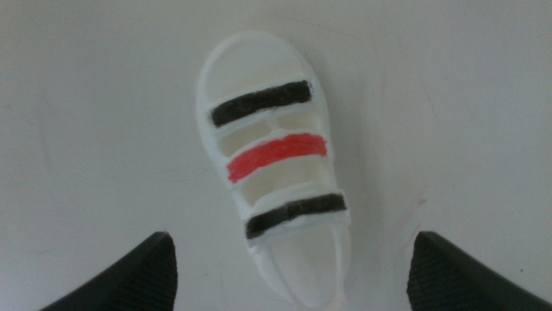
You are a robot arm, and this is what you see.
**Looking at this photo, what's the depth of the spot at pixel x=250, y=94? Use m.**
0.15 meters

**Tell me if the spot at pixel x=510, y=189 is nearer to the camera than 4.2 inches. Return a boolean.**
false

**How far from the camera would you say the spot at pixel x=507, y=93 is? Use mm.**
189 millimeters

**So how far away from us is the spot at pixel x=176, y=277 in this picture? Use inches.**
5 inches

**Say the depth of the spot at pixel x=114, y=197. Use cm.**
18 centimeters

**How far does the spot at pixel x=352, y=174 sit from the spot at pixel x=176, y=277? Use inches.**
4 inches

